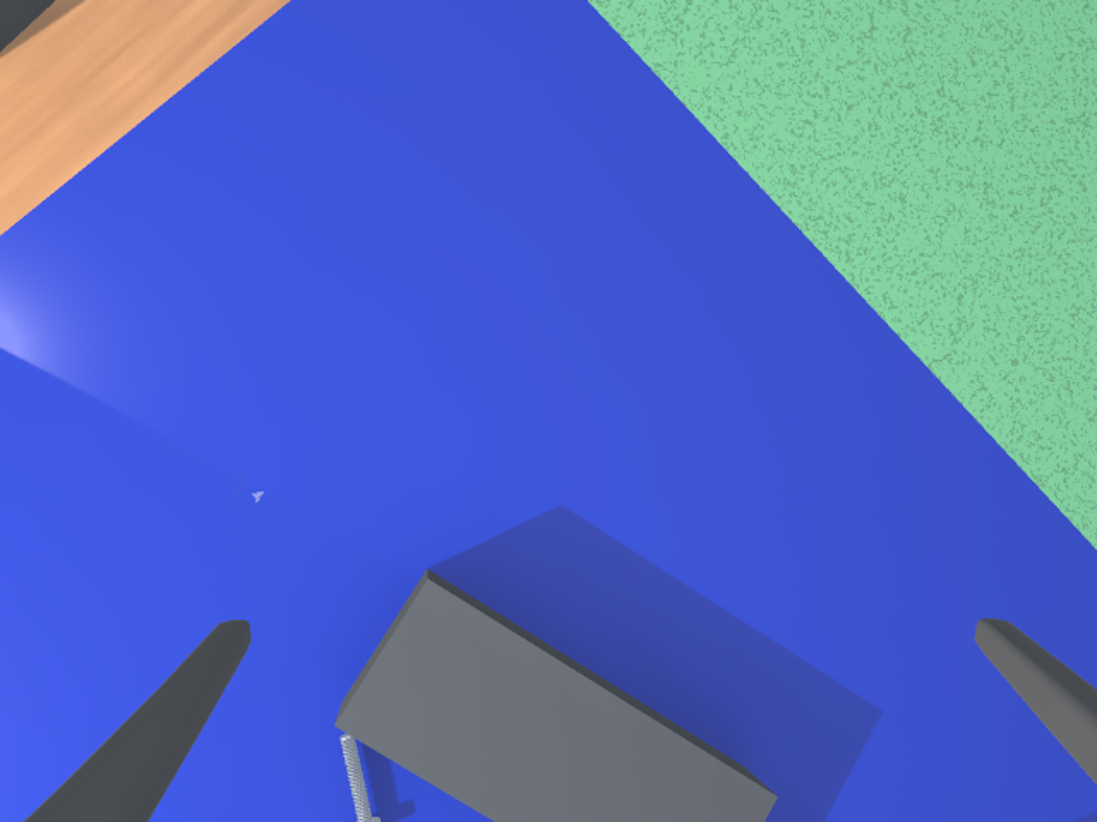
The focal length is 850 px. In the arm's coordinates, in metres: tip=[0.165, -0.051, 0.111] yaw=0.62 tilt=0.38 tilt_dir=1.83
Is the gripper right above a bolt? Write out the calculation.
Bolt: pixel (357, 780)
Spot straight below the gripper: (512, 549)
Error right in the image ≈ -0.042 m
Error up in the image ≈ -0.060 m
Image right, in the arm's axes = (cos(yaw), sin(yaw)) = (cos(0.62), sin(0.62)) = (0.814, 0.581)
Image up, in the arm's axes = (-sin(yaw), cos(yaw)) = (-0.581, 0.814)
Move = error right × image right + error up × image up = -0.042 × (0.814, 0.581) + (-0.060) × (-0.581, 0.814) = (0.001, -0.073) m
Target = tip + move = (0.165, -0.051) + (0.001, -0.073) = (0.166, -0.124) m
Distance to move = √(0.001² + (-0.073)²) = 0.073 m
Lined up (within 0.02 m)? 0.073 ≥ 0.02, so no
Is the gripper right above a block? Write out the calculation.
Block: pixel (530, 726)
Spot straight below the gripper: (512, 549)
Error right in the image ≈ 0.002 m
Error up in the image ≈ -0.042 m
Image right, in the arm's axes = (cos(yaw), sin(yaw)) = (cos(0.62), sin(0.62)) = (0.814, 0.581)
Image up, in the arm's axes = (-sin(yaw), cos(yaw)) = (-0.581, 0.814)
Move = error right × image right + error up × image up = 0.002 × (0.814, 0.581) + (-0.042) × (-0.581, 0.814) = (0.026, -0.033) m
Target = tip + move = (0.165, -0.051) + (0.026, -0.033) = (0.191, -0.084) m
Distance to move = √(0.026² + (-0.033)²) = 0.042 m
Lined up (within 0.02 m)? 0.042 ≥ 0.02, so no
